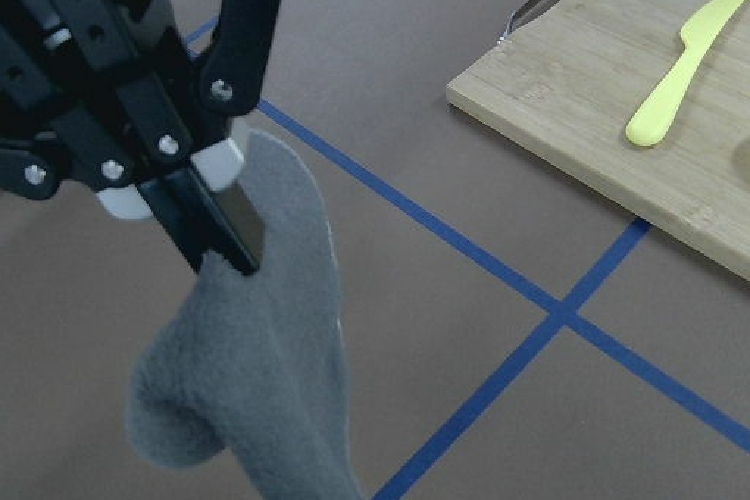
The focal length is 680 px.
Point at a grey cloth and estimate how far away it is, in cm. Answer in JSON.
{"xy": [243, 374], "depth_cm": 18.9}
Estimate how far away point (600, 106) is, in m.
0.452
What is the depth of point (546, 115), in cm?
45.7
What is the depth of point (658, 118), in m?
0.428
